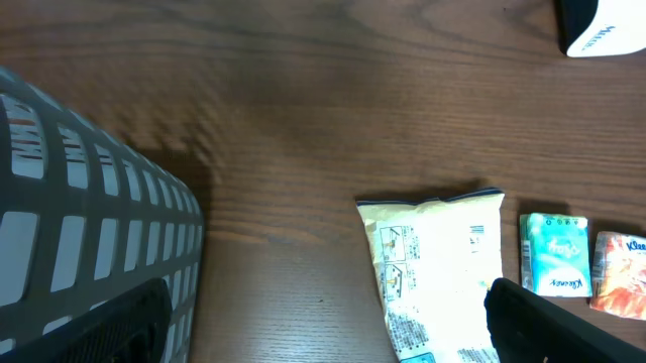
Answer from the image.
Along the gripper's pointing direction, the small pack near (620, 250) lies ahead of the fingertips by 16.7 cm.
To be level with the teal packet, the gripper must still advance 15.7 cm.
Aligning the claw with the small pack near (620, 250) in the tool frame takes 26.8 cm to the right and 11.3 cm down.
